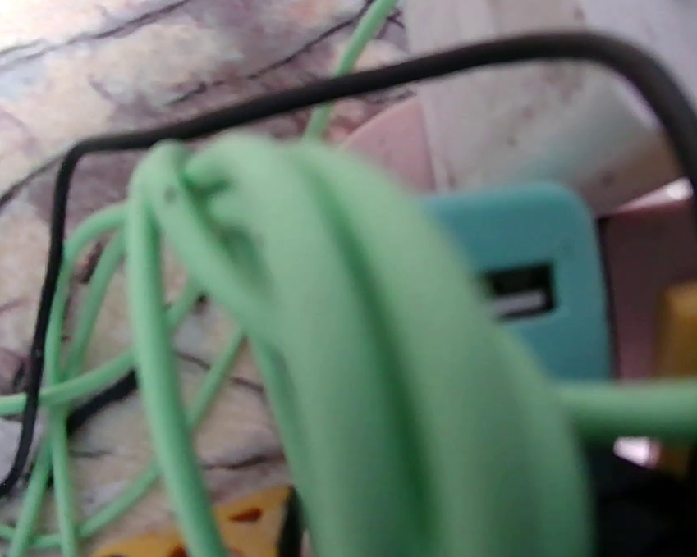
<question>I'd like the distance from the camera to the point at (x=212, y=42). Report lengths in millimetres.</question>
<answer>132</answer>
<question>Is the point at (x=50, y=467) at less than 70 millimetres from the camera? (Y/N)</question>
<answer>N</answer>
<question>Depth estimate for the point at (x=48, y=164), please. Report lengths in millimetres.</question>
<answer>114</answer>
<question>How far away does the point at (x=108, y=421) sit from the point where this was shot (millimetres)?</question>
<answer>109</answer>
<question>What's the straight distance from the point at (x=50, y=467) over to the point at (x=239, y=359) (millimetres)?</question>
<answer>52</answer>
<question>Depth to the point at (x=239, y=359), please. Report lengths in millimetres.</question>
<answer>120</answer>
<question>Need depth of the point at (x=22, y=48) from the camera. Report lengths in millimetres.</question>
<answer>116</answer>
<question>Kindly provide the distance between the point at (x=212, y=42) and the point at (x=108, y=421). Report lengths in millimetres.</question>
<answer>97</answer>
